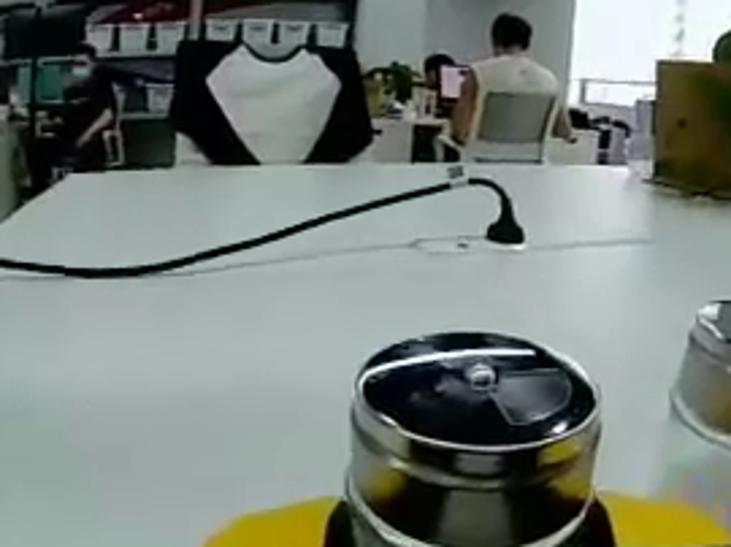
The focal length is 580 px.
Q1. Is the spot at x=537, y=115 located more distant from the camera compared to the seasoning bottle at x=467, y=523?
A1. Yes.

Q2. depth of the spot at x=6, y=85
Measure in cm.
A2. 400

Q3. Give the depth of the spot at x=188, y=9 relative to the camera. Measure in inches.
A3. 178

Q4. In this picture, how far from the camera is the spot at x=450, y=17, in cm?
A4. 509

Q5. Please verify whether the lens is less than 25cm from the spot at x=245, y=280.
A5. No.

